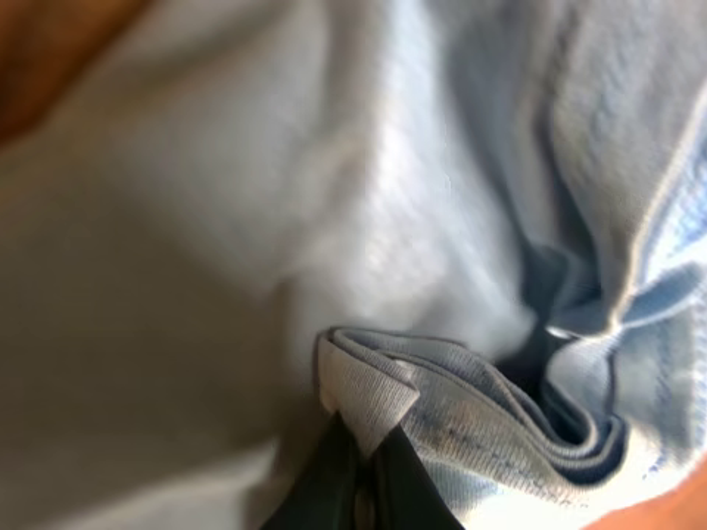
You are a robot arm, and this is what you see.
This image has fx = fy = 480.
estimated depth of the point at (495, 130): 4 inches
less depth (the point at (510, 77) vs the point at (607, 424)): the point at (510, 77)
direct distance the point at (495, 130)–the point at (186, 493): 5 inches
